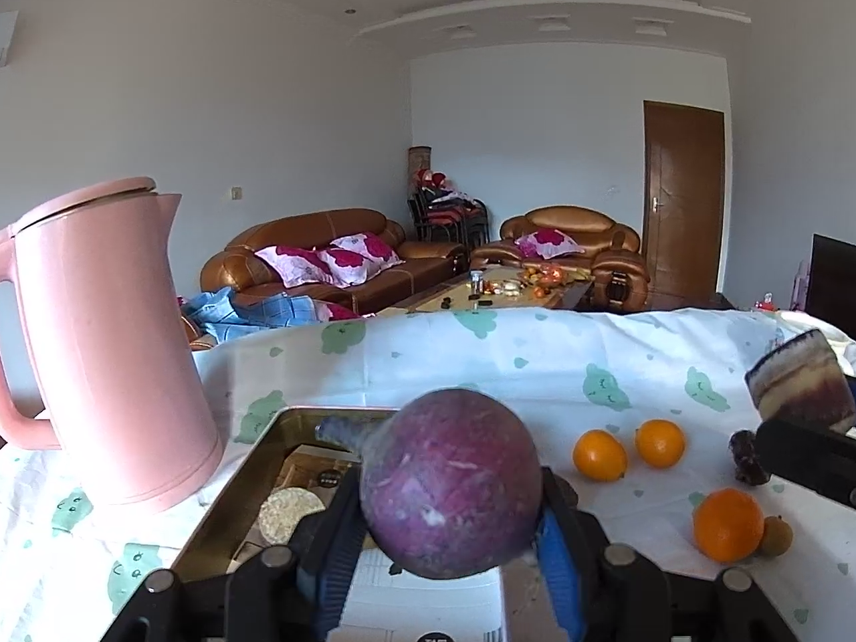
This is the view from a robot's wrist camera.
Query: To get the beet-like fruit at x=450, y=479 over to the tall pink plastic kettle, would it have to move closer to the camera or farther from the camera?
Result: farther
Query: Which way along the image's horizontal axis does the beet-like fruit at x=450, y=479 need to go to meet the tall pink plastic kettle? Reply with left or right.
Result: left
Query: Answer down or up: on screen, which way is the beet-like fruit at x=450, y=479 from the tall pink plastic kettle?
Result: down
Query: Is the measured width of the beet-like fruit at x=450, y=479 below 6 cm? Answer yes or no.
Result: yes
